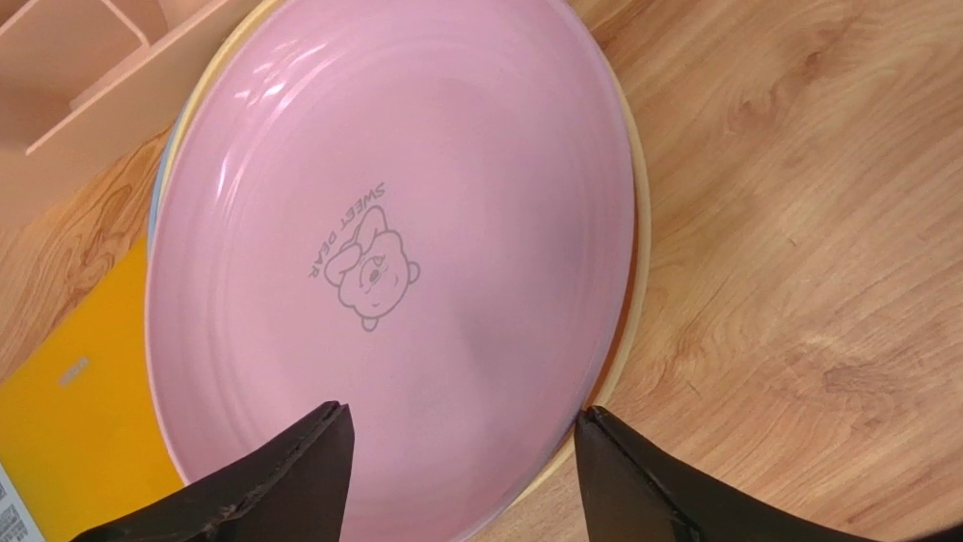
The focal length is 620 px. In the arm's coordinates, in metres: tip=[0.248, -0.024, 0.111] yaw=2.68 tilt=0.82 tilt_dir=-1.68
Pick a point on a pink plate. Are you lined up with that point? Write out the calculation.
Pink plate: pixel (402, 174)
Spot straight below the gripper: (509, 384)
Error right in the image ≈ -0.045 m
Error up in the image ≈ 0.068 m
Image right, in the arm's axes = (cos(yaw), sin(yaw)) = (cos(2.68), sin(2.68)) = (-0.895, 0.445)
Image up, in the arm's axes = (-sin(yaw), cos(yaw)) = (-0.445, -0.895)
Move = error right · image right + error up · image up = -0.045 · (-0.895, 0.445) + 0.068 · (-0.445, -0.895) = (0.010, -0.081) m
Target = tip + move = (0.248, -0.024) + (0.010, -0.081) = (0.258, -0.105) m
Distance to move = √(0.010² + (-0.081)²) = 0.082 m
Lined up (within 0.02 m)? 0.082 ≥ 0.02, so no
